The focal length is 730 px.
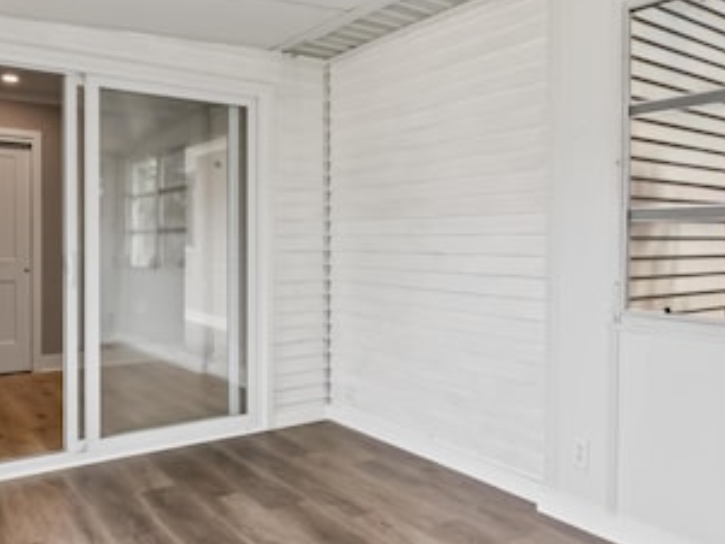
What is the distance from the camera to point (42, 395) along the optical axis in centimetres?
655

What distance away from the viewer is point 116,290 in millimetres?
4795

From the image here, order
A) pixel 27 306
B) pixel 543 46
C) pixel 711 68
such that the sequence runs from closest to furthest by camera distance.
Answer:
pixel 711 68 → pixel 543 46 → pixel 27 306

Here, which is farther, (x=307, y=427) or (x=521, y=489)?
(x=307, y=427)

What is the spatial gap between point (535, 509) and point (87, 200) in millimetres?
3113

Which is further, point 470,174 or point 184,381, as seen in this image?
point 184,381

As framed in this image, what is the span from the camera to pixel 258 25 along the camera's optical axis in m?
4.45

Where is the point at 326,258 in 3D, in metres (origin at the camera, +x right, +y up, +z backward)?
(-0.22, 0.10, -5.41)

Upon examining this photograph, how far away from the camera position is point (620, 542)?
3060 mm

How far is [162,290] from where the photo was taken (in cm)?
496

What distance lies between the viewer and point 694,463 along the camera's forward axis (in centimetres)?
277

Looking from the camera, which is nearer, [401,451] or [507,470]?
[507,470]

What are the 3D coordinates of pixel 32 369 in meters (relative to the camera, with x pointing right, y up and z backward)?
(-2.98, -0.90, -7.66)

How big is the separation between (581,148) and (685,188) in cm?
53

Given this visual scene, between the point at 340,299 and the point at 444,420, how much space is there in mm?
1370

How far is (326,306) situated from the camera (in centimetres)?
544

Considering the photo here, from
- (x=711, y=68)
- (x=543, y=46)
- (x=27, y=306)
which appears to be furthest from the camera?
(x=27, y=306)

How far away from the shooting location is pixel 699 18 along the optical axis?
2829 millimetres

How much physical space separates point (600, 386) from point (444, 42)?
222cm

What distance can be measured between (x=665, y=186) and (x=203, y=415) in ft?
11.2

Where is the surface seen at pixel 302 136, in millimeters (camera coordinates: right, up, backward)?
(-385, 962, -5276)

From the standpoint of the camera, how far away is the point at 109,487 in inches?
168

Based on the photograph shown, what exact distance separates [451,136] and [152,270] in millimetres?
2083
